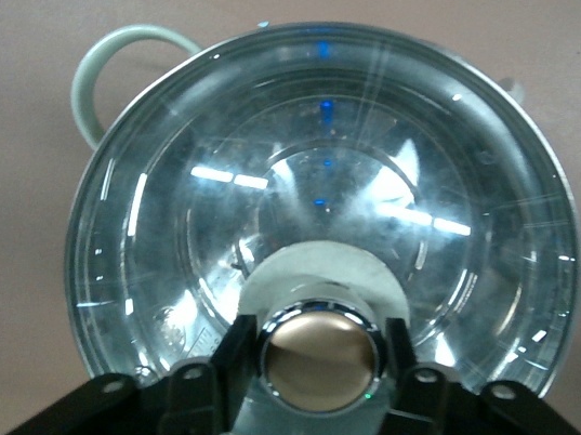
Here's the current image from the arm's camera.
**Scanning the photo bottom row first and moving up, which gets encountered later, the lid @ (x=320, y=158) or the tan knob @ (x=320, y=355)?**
the lid

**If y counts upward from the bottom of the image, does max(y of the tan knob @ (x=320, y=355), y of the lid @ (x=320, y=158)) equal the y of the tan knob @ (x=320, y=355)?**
no

